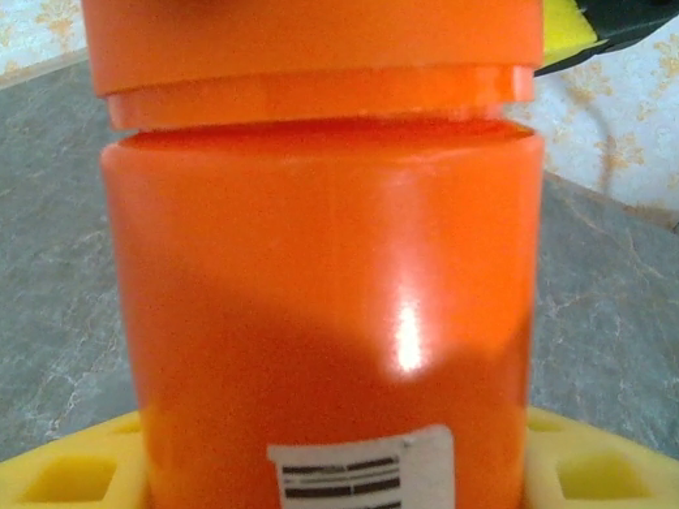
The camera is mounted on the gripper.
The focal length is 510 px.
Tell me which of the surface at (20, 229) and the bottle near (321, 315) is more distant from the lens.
the surface at (20, 229)
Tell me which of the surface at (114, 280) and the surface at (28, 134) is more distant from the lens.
the surface at (28, 134)
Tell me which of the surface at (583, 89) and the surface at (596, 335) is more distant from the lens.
the surface at (583, 89)
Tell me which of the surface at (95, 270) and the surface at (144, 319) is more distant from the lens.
the surface at (95, 270)
